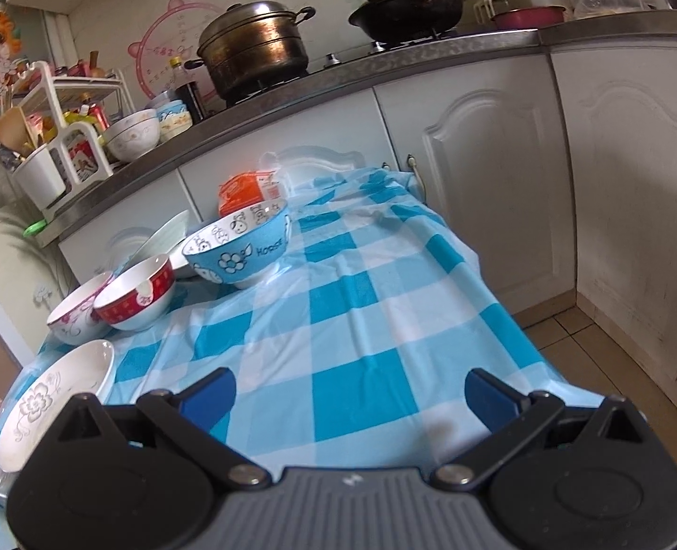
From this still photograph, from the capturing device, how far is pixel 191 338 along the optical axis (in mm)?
303

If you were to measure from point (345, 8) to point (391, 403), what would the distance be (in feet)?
3.96

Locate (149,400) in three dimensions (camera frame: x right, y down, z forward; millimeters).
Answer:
(-50, 32, 78)

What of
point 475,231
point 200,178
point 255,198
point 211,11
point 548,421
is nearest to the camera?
point 548,421

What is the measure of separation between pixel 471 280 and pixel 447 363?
0.08 m

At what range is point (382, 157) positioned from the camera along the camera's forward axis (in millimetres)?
653

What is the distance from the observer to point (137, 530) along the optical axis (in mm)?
36

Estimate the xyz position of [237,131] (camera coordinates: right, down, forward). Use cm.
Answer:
(-18.8, -26.6, 59.9)

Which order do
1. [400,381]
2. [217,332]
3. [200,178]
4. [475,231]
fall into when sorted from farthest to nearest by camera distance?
[475,231] > [200,178] > [217,332] > [400,381]

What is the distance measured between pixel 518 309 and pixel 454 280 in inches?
28.47

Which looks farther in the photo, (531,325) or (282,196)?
(531,325)

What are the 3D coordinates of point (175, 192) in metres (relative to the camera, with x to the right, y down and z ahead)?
(-0.328, -0.167, 0.644)

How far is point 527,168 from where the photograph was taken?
680mm

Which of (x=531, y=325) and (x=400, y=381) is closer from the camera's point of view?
(x=400, y=381)

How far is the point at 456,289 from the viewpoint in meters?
0.24

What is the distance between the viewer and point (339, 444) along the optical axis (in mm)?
160

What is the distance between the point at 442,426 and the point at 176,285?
0.38 meters

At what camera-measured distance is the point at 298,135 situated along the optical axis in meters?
0.62

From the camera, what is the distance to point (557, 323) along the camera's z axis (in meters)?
0.87

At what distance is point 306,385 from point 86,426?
0.15 m

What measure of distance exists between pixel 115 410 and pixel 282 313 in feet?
0.72

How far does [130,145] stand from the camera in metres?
0.59

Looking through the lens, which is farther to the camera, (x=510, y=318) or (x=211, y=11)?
(x=211, y=11)
